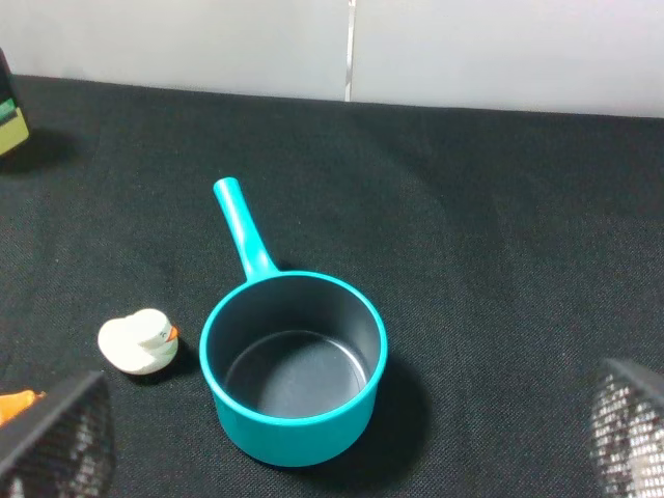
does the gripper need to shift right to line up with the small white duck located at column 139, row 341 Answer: no
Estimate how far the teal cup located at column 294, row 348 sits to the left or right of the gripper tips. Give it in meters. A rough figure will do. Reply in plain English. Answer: The arm's lateral step to align the jaws with the teal cup located at column 294, row 348 is 0.02 m left.
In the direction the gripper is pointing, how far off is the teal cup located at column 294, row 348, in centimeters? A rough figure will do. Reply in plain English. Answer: Only counting the approach direction, the teal cup located at column 294, row 348 is forward of the fingertip plane by 28 cm.
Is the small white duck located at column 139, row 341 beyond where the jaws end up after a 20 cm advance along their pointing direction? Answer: yes
